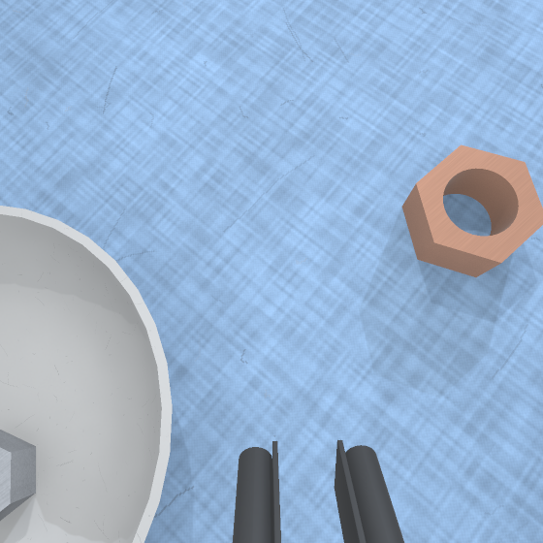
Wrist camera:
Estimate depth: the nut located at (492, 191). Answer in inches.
Approximately 6.1in
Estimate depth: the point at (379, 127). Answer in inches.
Approximately 6.9in
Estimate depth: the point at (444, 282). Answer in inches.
Approximately 6.2in
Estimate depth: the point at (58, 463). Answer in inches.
Approximately 5.7in
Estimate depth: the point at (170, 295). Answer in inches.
Approximately 6.4in
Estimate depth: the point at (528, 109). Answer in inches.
Approximately 6.8in
